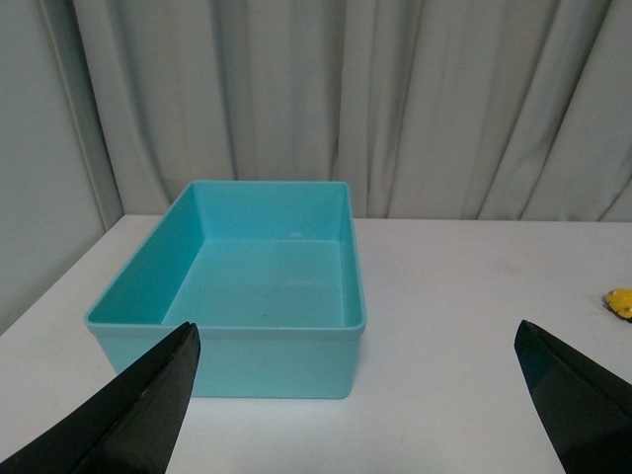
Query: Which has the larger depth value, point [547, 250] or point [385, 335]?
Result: point [547, 250]
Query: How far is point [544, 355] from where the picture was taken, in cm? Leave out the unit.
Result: 8.9
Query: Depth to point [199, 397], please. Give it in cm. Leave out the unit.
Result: 37.5
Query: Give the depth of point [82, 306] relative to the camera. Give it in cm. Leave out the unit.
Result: 49.2
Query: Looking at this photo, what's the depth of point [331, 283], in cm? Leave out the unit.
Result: 53.0
